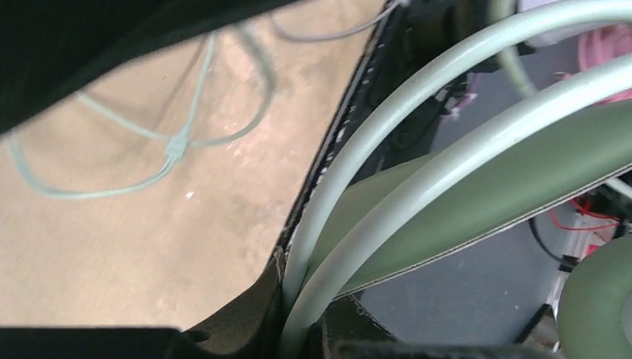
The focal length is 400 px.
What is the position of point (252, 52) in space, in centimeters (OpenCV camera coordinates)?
(-5.8, -11.6, 37.5)

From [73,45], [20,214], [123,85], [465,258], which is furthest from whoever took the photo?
[465,258]

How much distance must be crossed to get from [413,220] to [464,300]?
0.526m

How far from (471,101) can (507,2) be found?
0.690ft

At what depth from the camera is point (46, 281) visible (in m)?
0.294

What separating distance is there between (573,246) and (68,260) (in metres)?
0.769

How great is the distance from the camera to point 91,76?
73 millimetres

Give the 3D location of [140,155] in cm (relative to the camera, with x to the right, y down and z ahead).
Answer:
(-14.1, -1.9, 32.7)

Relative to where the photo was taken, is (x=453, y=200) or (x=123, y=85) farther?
(x=123, y=85)

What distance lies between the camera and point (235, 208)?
14.66 inches

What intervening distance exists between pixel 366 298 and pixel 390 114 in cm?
39.4

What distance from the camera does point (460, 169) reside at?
0.078m

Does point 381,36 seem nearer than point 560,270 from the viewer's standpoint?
Yes

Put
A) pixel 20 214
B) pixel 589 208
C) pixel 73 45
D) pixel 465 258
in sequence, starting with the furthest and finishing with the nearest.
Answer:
pixel 589 208, pixel 465 258, pixel 20 214, pixel 73 45

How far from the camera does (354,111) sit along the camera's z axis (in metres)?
0.435

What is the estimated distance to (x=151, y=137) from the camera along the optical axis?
330mm

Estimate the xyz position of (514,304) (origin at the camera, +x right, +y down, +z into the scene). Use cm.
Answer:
(31.8, 20.0, 62.0)

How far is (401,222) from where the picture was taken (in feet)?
0.267

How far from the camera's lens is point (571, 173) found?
0.090 m

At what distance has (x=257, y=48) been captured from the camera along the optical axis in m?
0.377

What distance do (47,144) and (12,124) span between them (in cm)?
26.2

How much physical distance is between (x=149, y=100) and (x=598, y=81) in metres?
0.320

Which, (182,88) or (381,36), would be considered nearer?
(182,88)
